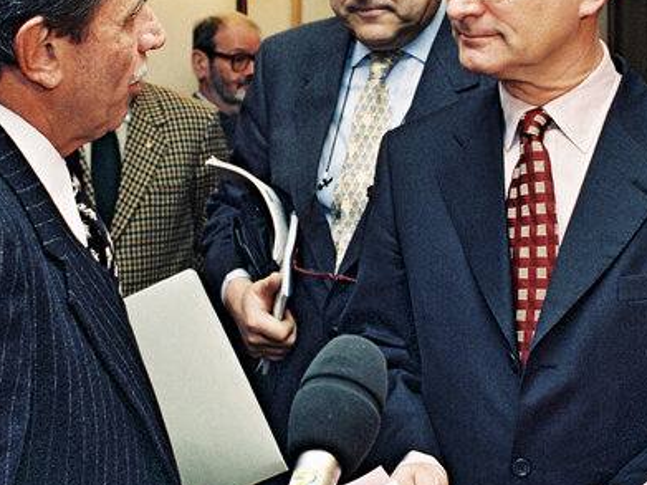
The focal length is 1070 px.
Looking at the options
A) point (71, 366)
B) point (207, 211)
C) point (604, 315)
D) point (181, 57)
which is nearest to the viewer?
point (71, 366)

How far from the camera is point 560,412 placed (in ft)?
5.15

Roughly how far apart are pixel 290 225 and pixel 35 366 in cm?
120

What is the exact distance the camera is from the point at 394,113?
2.18 meters

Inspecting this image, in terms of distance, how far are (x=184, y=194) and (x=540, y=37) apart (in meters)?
1.53

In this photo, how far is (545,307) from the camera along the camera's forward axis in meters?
1.56

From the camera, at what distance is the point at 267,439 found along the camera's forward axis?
58.6 inches

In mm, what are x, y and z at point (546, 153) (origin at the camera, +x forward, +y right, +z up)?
(1670, 343, 138)

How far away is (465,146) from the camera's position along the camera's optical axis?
5.67ft

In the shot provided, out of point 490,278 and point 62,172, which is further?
point 490,278

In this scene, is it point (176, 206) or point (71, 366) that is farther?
point (176, 206)

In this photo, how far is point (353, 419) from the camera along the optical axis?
937 mm

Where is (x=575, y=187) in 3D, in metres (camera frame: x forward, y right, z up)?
(1.64, 0.38, 0.08)

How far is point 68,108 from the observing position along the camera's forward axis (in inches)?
48.9

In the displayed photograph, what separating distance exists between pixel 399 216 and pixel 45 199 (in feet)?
2.55

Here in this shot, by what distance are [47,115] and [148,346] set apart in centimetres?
41

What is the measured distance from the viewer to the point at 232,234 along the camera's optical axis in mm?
2289

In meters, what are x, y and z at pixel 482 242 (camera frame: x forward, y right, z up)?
(1.65, 0.24, 0.00)

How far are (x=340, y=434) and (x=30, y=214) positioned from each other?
39 centimetres

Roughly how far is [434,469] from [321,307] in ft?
2.13

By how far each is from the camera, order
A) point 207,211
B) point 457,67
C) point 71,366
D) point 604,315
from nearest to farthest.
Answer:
point 71,366
point 604,315
point 457,67
point 207,211

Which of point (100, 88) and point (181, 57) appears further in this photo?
point (181, 57)

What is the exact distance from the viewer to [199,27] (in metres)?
4.66
